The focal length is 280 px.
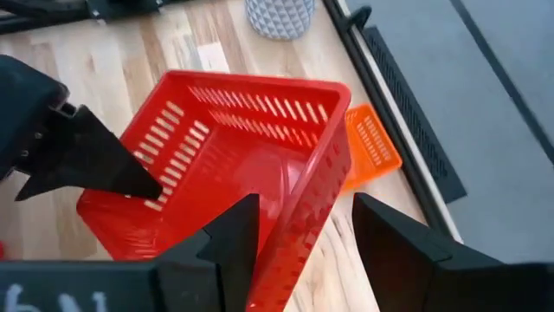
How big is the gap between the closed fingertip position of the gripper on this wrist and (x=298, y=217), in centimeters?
1.0

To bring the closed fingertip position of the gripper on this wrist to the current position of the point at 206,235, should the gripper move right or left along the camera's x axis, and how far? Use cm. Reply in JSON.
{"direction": "left", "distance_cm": 2.9}

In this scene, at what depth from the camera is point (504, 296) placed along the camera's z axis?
0.137ft

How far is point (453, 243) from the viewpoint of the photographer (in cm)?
6.5

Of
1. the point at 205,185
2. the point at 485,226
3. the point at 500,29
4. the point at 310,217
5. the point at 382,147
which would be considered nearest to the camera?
the point at 310,217

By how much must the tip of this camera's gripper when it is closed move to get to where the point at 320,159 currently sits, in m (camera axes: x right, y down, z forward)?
(0.007, -0.018, 0.007)

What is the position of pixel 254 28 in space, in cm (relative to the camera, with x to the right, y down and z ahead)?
(-4.6, -24.3, 52.3)

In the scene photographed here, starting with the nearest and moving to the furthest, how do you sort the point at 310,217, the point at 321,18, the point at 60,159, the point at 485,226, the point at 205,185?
the point at 310,217 < the point at 60,159 < the point at 205,185 < the point at 321,18 < the point at 485,226

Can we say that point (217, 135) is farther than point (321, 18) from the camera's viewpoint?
No

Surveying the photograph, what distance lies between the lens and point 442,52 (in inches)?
67.93

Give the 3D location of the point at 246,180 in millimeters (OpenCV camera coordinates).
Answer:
(-22, 16, 190)

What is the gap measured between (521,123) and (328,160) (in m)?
2.079

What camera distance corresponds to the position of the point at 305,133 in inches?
6.41

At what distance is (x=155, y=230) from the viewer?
0.201 meters

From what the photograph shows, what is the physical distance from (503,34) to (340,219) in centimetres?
215.8

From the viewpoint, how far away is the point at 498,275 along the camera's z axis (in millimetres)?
44

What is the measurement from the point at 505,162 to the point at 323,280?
165.9cm

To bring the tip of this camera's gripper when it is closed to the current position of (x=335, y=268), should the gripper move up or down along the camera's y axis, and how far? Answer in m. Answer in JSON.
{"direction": "down", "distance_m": 0.150}

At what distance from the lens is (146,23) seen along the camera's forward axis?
513 millimetres

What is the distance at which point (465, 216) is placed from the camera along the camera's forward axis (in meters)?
1.428

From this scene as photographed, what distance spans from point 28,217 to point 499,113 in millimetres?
2109

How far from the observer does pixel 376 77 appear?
52.0 cm

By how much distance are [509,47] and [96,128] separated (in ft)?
7.872

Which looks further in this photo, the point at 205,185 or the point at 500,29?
the point at 500,29

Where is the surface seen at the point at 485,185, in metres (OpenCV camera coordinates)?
(1.115, 0.154, 1.489)

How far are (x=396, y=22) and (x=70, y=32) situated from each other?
1803 millimetres
